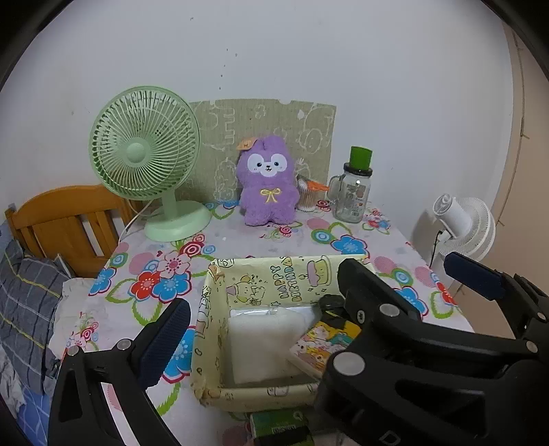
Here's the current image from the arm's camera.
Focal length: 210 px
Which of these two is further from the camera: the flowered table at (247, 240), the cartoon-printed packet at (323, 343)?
the flowered table
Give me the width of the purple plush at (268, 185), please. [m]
~0.126 metres
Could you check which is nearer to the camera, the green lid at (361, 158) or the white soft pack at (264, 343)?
the white soft pack
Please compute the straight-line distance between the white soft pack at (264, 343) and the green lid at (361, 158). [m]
~0.417 metres
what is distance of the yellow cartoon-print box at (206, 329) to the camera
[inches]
~6.7 inches
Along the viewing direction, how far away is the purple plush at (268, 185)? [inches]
~17.7 inches
